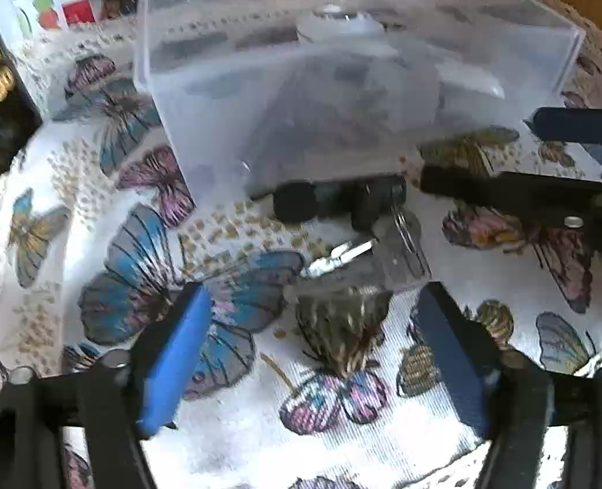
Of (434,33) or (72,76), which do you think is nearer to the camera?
(434,33)

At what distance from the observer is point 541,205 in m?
0.107

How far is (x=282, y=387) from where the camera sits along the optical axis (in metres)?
0.120

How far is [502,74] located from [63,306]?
0.248 metres

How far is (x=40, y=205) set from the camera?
0.536 feet

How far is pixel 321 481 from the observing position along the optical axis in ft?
0.329

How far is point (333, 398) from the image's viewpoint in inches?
4.61

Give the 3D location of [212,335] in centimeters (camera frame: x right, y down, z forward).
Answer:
(-3.4, 3.5, 13.1)

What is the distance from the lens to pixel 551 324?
0.125 metres

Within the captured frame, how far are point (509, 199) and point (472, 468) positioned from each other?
0.102 m

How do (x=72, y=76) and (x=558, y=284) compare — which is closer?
(x=558, y=284)

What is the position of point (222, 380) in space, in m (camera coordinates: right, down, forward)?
(-0.028, 0.050, 0.121)

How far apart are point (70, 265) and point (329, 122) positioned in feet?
0.449

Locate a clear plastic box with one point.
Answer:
(255, 100)

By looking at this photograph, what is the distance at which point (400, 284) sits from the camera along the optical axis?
140mm

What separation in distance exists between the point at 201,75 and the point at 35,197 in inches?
5.61

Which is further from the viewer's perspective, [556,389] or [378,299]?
[378,299]

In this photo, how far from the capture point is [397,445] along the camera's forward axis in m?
0.106

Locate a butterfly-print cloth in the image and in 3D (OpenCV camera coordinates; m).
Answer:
[255, 430], at (-0.016, 0.065, 0.111)
